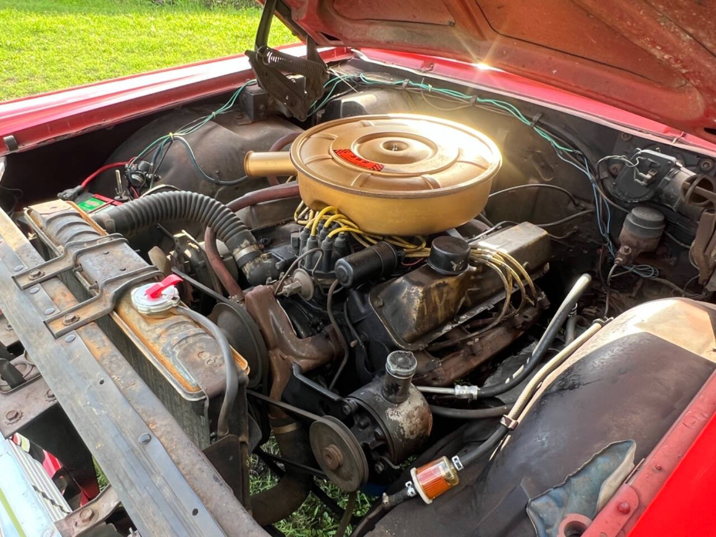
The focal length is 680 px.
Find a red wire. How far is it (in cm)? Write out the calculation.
Location: (99, 172)
Endpoints: (79, 184), (125, 161)
Span in the image = √((125 − 79)² + (184 − 161)²) = 51 px
True span ≈ 11.9 cm
Depth = focal length × true span / span in the image = 680 × 11.9 / 51 = 158.7 cm
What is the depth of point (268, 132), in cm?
170.7
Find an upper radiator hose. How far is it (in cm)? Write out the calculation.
Location: (196, 213)
Endpoints: (95, 215), (274, 262)
Span in the image = √((274 − 95)² + (262 − 215)²) = 185 px
True span ≈ 35.9 cm
Depth = focal length × true span / span in the image = 680 × 35.9 / 185 = 132.0 cm
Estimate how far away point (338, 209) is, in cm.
117.0
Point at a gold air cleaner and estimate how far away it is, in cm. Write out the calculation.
Location: (391, 172)
Endpoints: (247, 163), (492, 178)
Span in the image = √((492 − 247)² + (178 − 163)²) = 245 px
True span ≈ 42.8 cm
Depth = focal length × true span / span in the image = 680 × 42.8 / 245 = 118.8 cm
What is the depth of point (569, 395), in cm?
96.0
